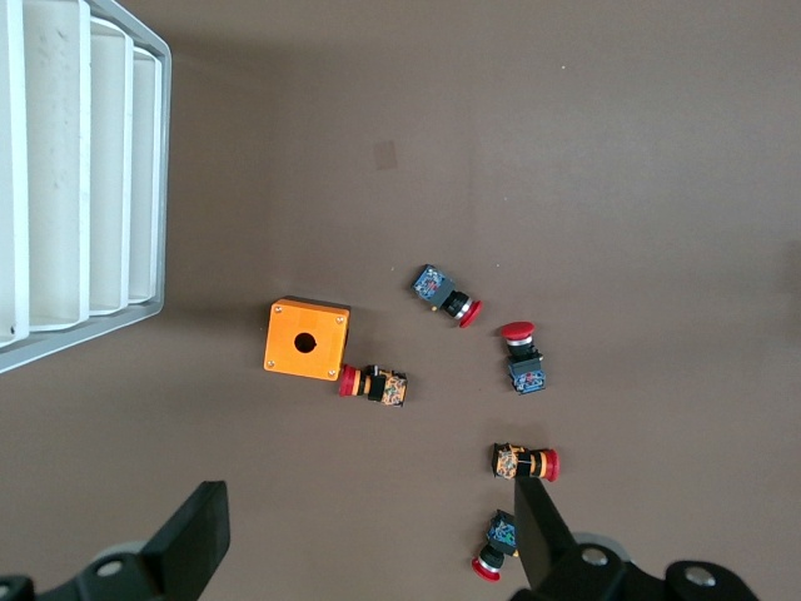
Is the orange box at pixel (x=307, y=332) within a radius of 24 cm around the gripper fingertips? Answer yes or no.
No

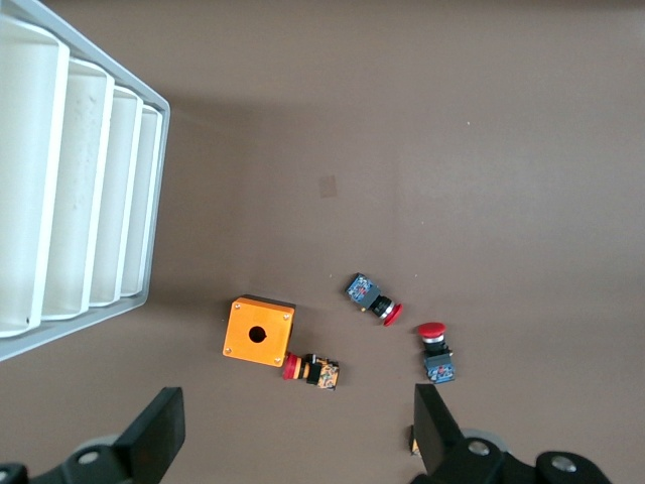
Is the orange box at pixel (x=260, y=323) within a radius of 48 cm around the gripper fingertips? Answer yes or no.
Yes

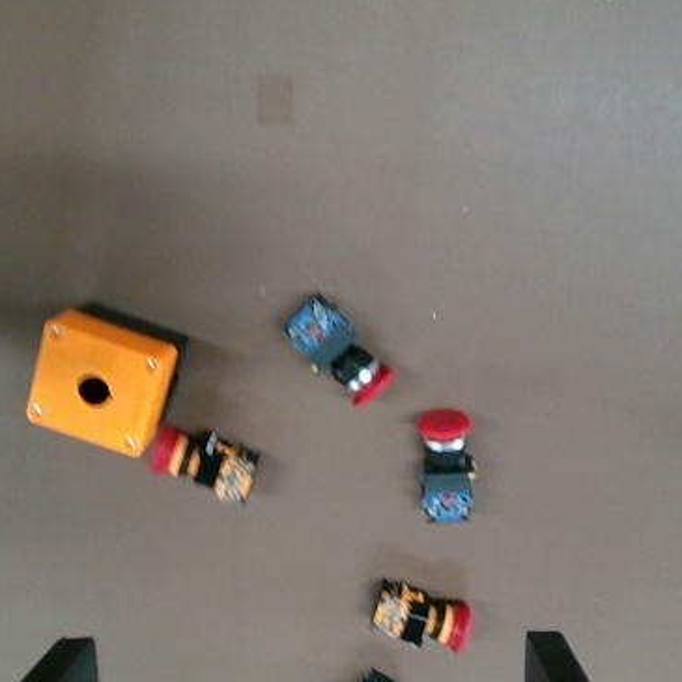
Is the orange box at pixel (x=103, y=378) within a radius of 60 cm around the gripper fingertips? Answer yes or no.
Yes

